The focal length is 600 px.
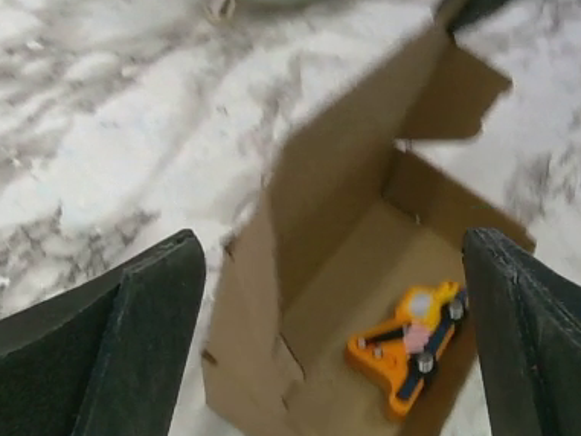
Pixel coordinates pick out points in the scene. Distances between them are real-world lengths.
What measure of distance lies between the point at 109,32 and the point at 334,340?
0.309 m

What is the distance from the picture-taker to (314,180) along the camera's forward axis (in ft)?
0.779

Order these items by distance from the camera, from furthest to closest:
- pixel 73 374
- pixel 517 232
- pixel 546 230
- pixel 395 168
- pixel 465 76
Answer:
pixel 546 230 > pixel 395 168 > pixel 517 232 > pixel 465 76 > pixel 73 374

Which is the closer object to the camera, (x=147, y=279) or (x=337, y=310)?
(x=147, y=279)

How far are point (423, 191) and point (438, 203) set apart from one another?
0.041 ft

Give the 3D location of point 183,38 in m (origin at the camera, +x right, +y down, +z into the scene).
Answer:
(-0.087, -0.147, 0.491)

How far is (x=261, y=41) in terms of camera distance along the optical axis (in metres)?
0.502

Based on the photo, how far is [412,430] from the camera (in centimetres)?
30.6

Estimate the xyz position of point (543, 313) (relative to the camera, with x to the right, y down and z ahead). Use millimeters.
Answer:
(38, 15, 88)

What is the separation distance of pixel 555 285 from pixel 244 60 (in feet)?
1.373

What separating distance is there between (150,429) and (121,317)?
0.027 m

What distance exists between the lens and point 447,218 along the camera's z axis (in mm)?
382

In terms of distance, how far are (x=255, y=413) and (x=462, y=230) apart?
17.9 centimetres

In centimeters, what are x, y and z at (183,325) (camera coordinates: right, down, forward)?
(-2.3, 2.3, 13.7)

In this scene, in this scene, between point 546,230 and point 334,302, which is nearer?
point 334,302

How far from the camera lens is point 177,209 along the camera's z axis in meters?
0.389

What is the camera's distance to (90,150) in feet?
1.345

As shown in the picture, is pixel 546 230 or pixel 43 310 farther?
pixel 546 230

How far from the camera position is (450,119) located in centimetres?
33.3

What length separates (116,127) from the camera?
424 millimetres

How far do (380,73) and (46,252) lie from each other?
0.775 ft

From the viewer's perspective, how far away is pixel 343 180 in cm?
28.5

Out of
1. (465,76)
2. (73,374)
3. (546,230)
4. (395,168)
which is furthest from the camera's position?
(546,230)
